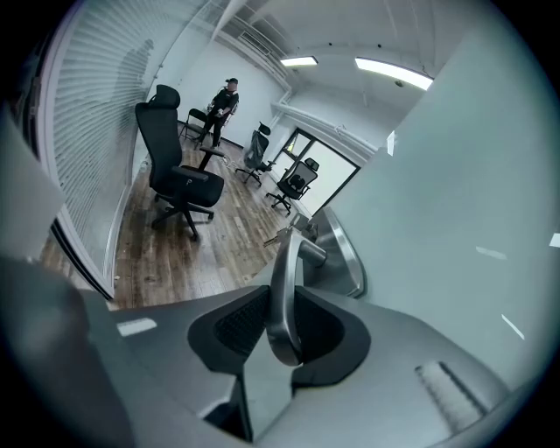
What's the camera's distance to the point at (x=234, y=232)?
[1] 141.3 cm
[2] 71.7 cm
1
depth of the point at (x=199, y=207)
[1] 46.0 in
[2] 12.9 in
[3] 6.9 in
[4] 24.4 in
1
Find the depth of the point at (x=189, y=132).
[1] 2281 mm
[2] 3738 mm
1
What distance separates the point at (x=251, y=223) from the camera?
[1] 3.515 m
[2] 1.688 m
2
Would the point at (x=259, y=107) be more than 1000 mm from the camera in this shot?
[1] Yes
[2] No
1
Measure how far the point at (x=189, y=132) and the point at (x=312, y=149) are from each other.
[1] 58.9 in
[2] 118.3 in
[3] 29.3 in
2
